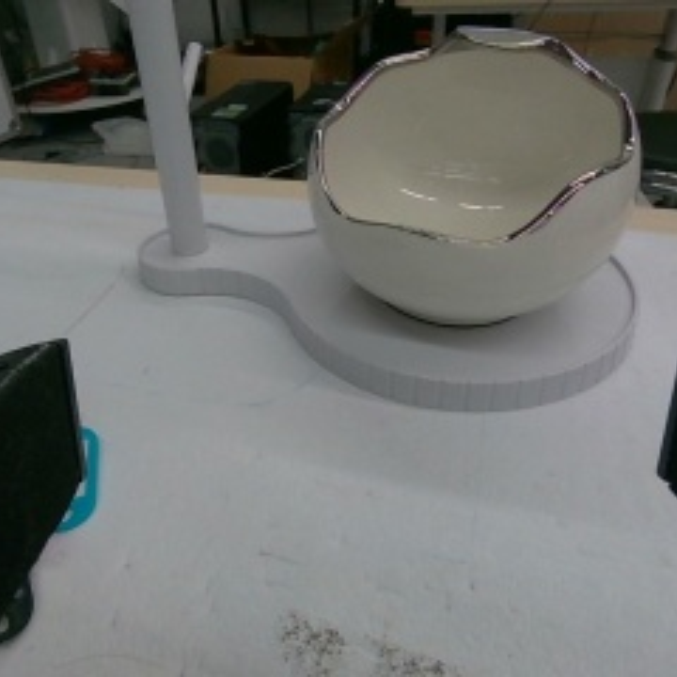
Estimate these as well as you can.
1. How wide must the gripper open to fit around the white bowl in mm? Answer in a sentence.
My estimate is 126 mm.
